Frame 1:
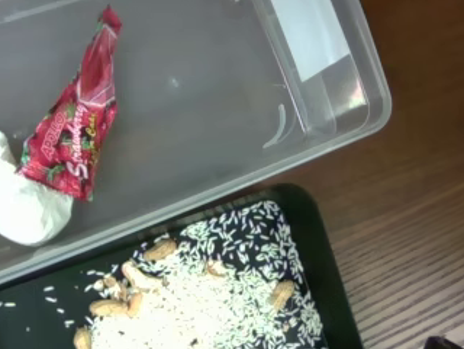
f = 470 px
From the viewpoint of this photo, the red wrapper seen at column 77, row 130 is 31cm away.
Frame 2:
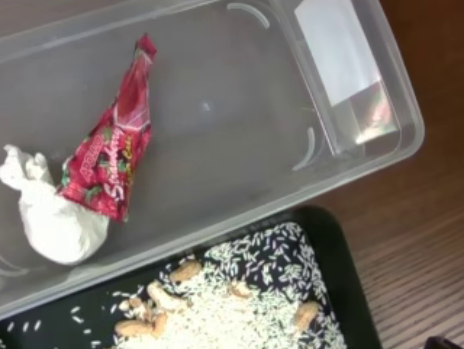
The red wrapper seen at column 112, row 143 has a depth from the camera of 32cm.
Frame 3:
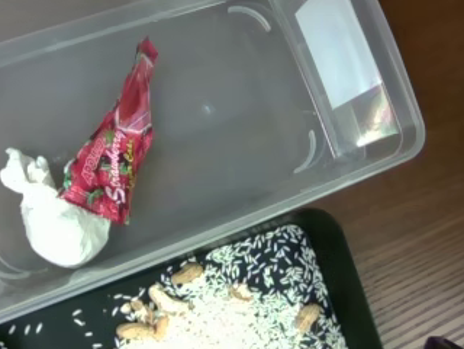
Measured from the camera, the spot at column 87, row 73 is 35cm away.
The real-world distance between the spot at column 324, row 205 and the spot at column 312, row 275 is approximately 6cm.
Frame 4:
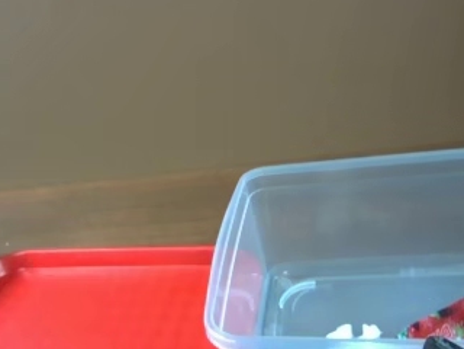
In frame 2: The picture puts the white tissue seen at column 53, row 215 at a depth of 29cm.
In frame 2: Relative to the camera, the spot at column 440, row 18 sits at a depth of 43cm.
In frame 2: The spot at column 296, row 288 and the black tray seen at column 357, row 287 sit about 5cm from each other.
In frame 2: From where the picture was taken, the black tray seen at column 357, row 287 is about 34cm away.
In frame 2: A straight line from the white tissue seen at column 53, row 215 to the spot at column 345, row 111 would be 22cm long.
